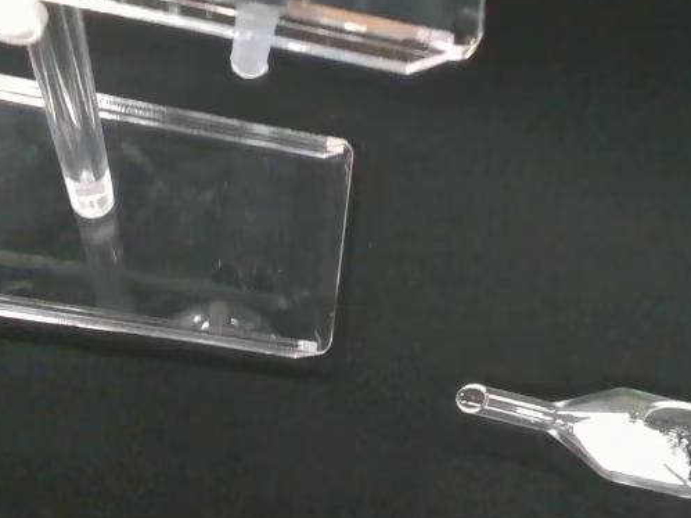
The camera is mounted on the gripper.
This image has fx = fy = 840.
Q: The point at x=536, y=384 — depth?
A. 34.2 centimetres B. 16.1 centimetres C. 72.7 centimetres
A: A. 34.2 centimetres
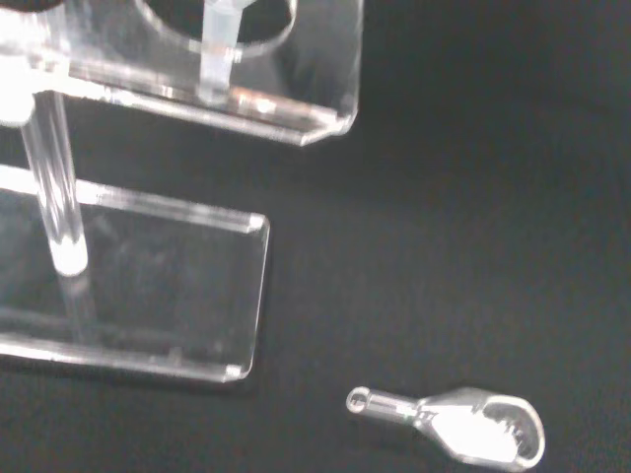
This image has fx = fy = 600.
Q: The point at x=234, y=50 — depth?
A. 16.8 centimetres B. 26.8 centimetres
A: A. 16.8 centimetres
